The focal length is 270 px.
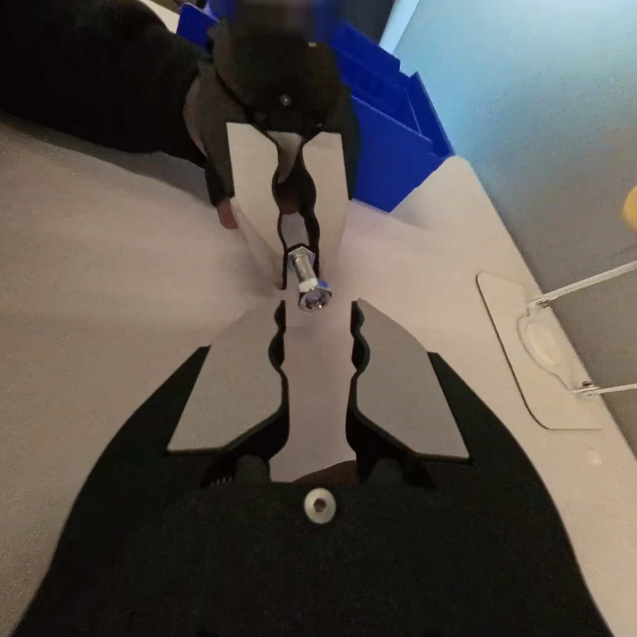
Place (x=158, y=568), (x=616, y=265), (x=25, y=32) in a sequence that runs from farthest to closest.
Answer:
1. (x=616, y=265)
2. (x=25, y=32)
3. (x=158, y=568)

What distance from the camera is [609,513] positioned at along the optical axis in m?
0.289

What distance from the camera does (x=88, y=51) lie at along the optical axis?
186 mm

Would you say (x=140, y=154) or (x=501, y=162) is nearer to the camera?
(x=140, y=154)

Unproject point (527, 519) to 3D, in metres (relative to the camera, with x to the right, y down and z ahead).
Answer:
(0.039, 0.038, 0.050)

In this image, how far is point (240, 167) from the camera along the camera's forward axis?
0.145 meters

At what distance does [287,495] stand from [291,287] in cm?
21.1

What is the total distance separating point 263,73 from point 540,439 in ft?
1.364

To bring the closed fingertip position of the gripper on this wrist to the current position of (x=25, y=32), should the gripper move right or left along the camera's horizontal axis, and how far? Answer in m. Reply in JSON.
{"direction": "left", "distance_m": 0.193}

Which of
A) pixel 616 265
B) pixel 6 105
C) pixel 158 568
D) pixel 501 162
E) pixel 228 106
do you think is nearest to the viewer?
pixel 158 568

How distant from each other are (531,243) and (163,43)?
61.2 centimetres

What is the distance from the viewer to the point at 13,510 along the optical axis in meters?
0.123

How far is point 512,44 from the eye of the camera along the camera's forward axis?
0.583 m

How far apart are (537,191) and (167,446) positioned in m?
0.696

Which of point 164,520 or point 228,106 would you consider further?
point 228,106

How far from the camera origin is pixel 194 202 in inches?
9.74

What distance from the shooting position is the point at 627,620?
236mm

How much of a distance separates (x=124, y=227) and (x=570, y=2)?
2.782 feet

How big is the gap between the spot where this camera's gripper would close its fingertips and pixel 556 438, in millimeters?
355

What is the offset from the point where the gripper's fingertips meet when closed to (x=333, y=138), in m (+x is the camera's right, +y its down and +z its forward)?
(0.009, -0.099, 0.019)

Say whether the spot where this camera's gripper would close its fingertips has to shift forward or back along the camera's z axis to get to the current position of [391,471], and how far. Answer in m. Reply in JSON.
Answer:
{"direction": "back", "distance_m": 0.086}

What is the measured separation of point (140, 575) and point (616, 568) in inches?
17.05

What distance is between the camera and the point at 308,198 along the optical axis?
0.168 metres

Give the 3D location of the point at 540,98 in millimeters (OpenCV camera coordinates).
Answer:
(435, -431, 524)

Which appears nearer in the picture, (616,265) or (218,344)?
(218,344)

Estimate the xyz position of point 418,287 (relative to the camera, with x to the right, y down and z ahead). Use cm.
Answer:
(12.4, -3.9, 33.1)

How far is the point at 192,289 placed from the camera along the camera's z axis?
208 mm
